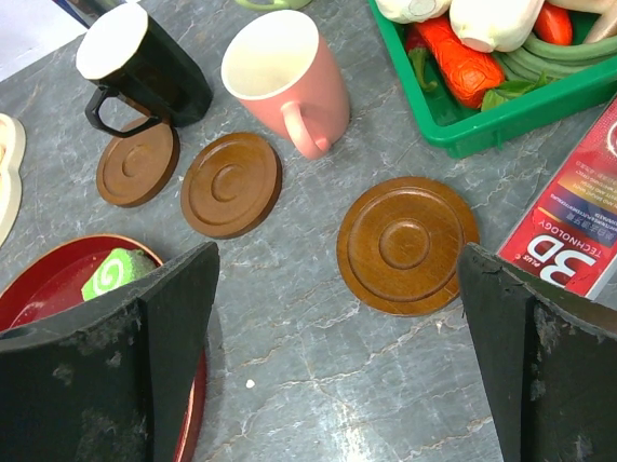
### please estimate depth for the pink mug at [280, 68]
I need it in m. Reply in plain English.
Relative to the camera, the pink mug at [280, 68] sits at a depth of 0.355 m.

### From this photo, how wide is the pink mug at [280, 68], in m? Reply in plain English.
The pink mug at [280, 68] is roughly 0.076 m across.

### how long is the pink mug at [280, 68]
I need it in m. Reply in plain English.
The physical length of the pink mug at [280, 68] comes to roughly 0.117 m.

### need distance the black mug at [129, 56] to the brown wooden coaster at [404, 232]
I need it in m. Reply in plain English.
The brown wooden coaster at [404, 232] lies at a distance from the black mug at [129, 56] of about 0.281 m.

